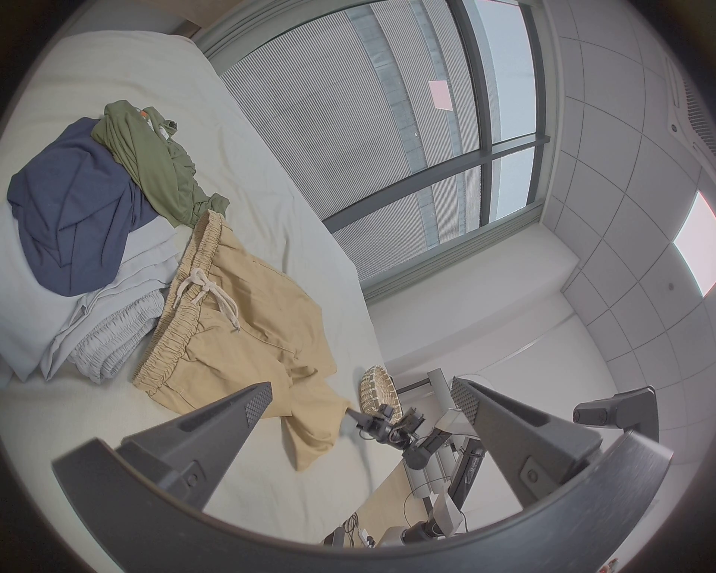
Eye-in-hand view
Q1. How far is the spot at pixel (x=264, y=448) from me, looking through this camera? Tell me briefly.
A1. Somewhere near 0.22 m.

Q2. I want to know how far the spot at pixel (x=396, y=261) is from the spot at pixel (x=332, y=335). Answer in a sentence.
A2. My estimate is 1.68 m.

Q3. Which is farther out, the spot at pixel (x=332, y=335) or the spot at pixel (x=440, y=315)? Answer in a sentence.
A3. It's the spot at pixel (x=440, y=315).

